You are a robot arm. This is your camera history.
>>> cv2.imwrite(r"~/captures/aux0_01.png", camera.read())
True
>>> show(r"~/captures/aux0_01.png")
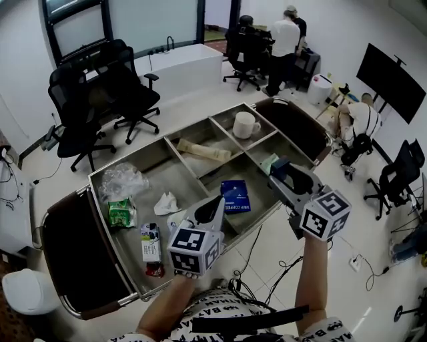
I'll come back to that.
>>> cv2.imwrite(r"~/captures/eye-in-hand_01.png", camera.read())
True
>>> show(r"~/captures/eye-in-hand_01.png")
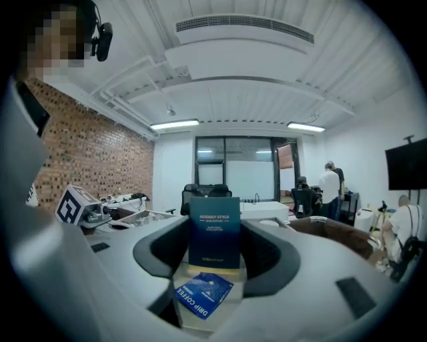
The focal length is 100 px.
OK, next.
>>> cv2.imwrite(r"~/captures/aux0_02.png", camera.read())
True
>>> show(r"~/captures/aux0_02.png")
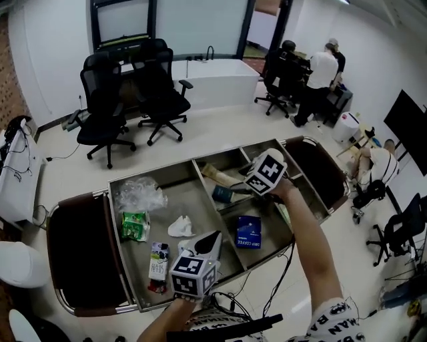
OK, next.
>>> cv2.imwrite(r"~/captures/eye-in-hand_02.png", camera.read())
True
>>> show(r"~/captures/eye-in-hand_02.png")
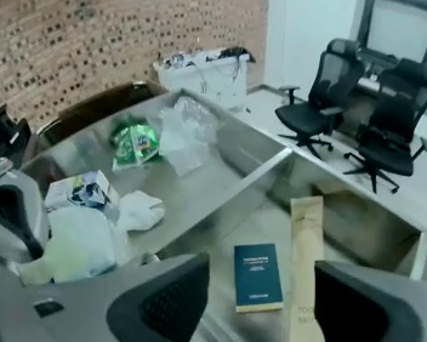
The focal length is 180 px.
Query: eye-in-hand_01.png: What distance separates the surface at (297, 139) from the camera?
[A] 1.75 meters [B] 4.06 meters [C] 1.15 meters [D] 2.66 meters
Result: D
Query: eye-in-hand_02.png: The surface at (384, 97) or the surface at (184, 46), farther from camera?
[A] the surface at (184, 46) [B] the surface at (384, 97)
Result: A
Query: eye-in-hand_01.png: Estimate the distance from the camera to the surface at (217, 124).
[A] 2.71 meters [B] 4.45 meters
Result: A
